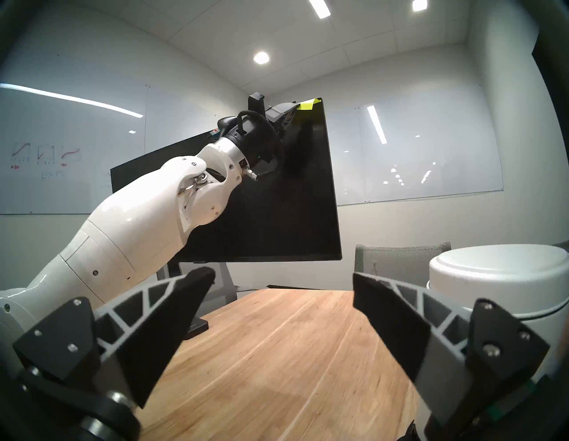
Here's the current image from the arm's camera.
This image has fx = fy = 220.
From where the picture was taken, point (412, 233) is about 237 cm away.
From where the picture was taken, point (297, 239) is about 47 cm away.
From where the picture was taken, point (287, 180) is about 46 cm away.
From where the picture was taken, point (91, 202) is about 141 cm away.
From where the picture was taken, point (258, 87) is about 318 cm away.
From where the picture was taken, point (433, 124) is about 223 cm away.
